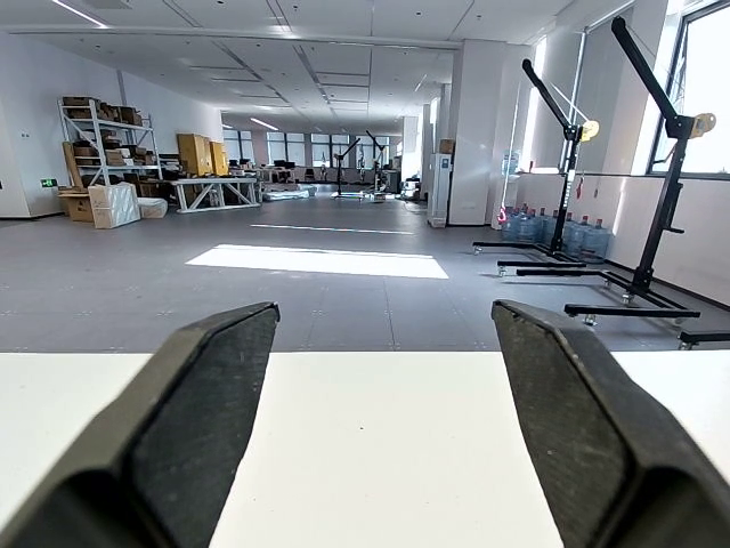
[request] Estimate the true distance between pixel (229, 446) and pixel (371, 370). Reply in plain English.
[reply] The direct distance between pixel (229, 446) and pixel (371, 370) works out to 0.302 metres.
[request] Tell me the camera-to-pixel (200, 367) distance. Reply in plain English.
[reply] Pixel (200, 367) is at a depth of 0.064 metres.
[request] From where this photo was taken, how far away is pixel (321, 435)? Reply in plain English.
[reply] Pixel (321, 435) lies at roughly 0.282 metres from the camera.
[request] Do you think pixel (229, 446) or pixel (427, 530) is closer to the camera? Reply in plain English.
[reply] The nearer to the camera, of pixel (229, 446) and pixel (427, 530), is pixel (229, 446).
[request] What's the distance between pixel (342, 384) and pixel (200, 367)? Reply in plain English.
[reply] The actual distance between pixel (342, 384) and pixel (200, 367) is close to 0.294 metres.
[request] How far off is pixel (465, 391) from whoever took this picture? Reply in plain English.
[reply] From the viewpoint of this photo, pixel (465, 391) is 0.343 metres away.
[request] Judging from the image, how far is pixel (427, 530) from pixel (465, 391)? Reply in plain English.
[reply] Measured in 3D, the distance from pixel (427, 530) to pixel (465, 391) is 0.151 metres.
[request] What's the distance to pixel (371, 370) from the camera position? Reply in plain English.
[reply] Seen from the camera, pixel (371, 370) lies at a depth of 0.371 metres.
